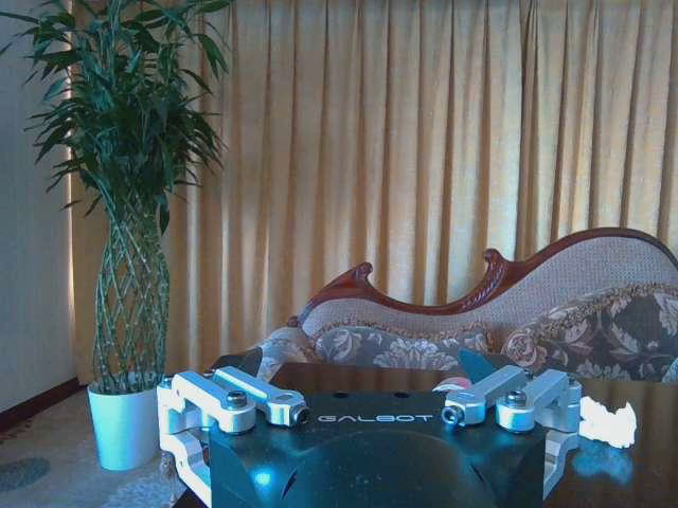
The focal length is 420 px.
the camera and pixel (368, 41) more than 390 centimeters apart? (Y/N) N
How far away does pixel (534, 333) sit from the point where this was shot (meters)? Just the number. 1.575
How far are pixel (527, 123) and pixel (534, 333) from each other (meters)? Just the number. 1.306
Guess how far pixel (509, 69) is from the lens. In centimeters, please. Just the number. 227.6
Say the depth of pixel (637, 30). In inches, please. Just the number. 88.7
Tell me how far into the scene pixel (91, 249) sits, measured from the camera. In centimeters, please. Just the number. 252.5
